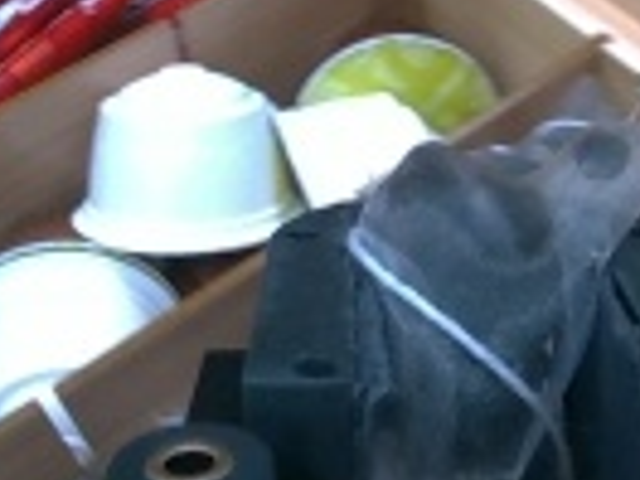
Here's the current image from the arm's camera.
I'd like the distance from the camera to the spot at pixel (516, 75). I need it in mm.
About 257mm
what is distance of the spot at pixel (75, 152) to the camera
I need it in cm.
About 25.1cm
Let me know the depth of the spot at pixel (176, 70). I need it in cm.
About 23.5cm
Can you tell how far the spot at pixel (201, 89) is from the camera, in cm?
About 23.1cm
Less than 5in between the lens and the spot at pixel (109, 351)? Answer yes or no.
No
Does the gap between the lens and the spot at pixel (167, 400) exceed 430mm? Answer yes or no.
No
